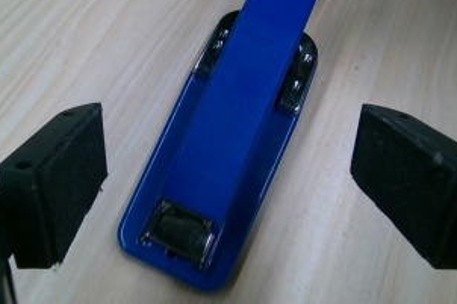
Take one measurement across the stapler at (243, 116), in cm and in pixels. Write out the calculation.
Real span ≈ 5.5 cm
Endpoints: (183, 89), (289, 137)
Apparent span = √((289 − 183)² + (137 − 89)²) = 116 px
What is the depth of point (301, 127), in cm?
16.4
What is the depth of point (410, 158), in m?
0.079
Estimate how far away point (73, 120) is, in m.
0.086
